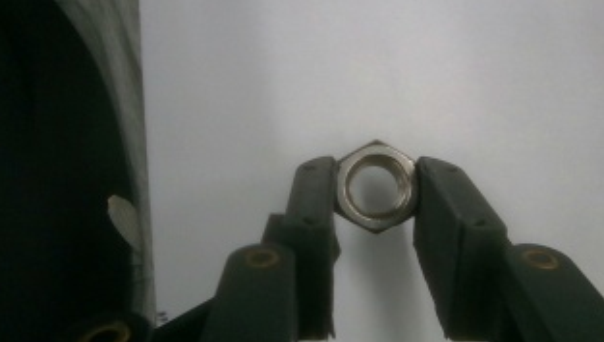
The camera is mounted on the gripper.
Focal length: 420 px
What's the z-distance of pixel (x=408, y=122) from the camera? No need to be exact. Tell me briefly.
I'd say 13 cm.
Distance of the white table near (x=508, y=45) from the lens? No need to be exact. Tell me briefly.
The white table near (x=508, y=45) sits about 13 cm away.
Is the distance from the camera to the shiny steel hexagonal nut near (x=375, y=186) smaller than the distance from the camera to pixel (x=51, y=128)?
Yes.
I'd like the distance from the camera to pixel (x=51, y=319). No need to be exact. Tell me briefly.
About 16 cm from the camera.
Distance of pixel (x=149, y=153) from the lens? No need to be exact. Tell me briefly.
Approximately 14 cm.
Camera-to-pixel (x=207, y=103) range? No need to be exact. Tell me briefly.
It's about 13 cm away.
